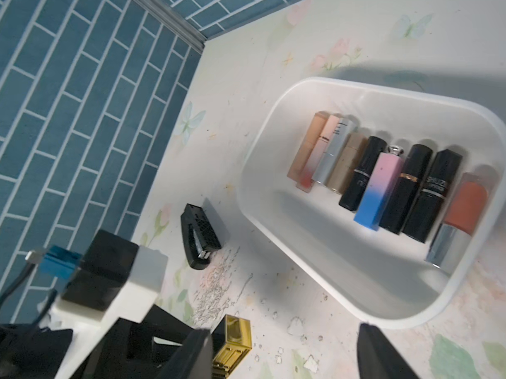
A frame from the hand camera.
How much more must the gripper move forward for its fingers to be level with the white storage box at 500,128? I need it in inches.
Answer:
5
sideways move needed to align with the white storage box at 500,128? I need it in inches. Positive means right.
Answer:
6
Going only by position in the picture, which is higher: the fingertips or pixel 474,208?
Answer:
pixel 474,208
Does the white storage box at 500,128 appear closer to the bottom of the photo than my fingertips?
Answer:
no
